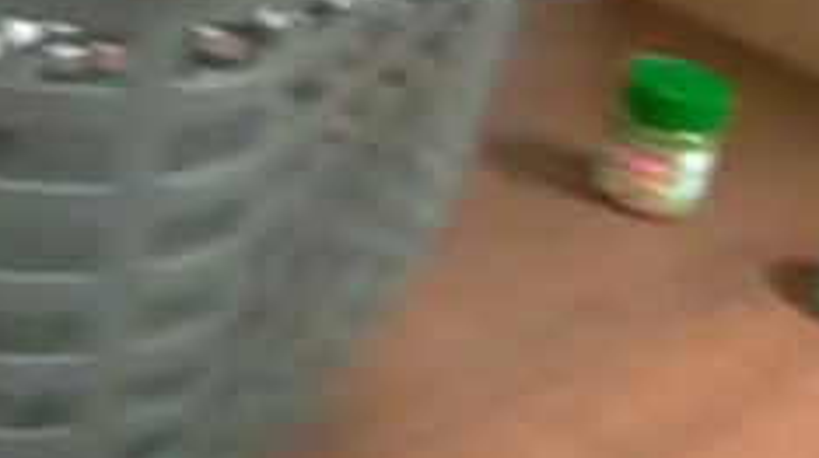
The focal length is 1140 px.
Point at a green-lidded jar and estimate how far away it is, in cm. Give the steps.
Position in the image: (652, 169)
Opposite edges: (642, 210), (687, 63)
Span in pixels = sqrt((687 - 642)**2 + (210 - 63)**2) = 154 px
True span ~ 9.6 cm
Distance = focal length * true span / span in pixels = 1140 * 9.6 / 154 = 71.1 cm
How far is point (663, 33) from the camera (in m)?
1.07
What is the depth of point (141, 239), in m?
0.23
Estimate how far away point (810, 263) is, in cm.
71.3
